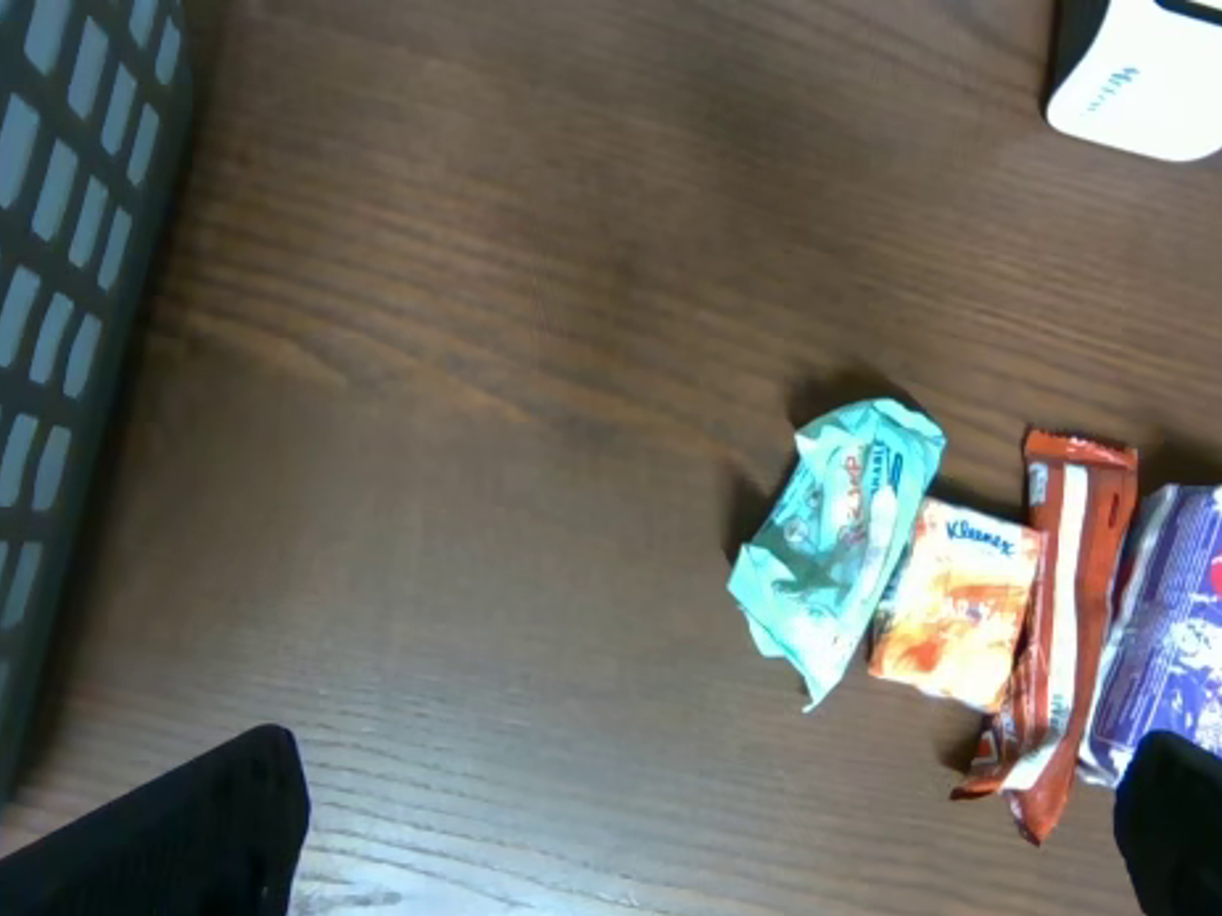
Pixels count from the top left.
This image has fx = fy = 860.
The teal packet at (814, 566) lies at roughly 31.5 centimetres from the camera.
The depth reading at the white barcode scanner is 34.4 centimetres.
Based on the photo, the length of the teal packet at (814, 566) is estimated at 11.0 centimetres.
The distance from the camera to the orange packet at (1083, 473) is 35.6 centimetres.
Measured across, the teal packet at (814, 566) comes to 5.1 centimetres.
